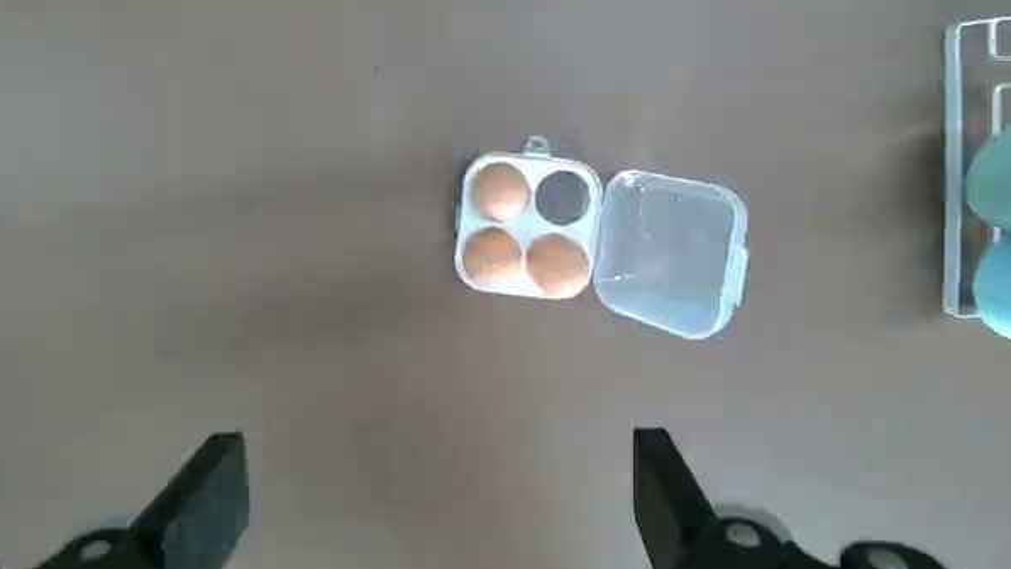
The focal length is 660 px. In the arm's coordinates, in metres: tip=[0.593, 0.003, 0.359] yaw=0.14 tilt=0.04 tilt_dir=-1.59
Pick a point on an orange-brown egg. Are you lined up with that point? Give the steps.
Orange-brown egg: at (491, 251)
Where the gripper would land: (473, 213)
Offset right in the picture ≈ 0.012 m
Offset up in the picture ≈ -0.026 m
Picture right, in the arm's axes = (cos(yaw), sin(yaw)) = (cos(0.14), sin(0.14)) = (0.990, 0.140)
Picture up, in the arm's axes = (-sin(yaw), cos(yaw)) = (-0.140, 0.990)
Move = offset right · picture right + offset up · picture up = 0.012 · (0.990, 0.140) + (-0.026) · (-0.140, 0.990) = (0.016, -0.024) m
Target = tip + move = (0.593, 0.003) + (0.016, -0.024) = (0.609, -0.021) m
Length of the move = √(0.016² + (-0.024)²) = 0.029 m
Lined up (within 0.02 m)? 0.029 ≥ 0.02, so no
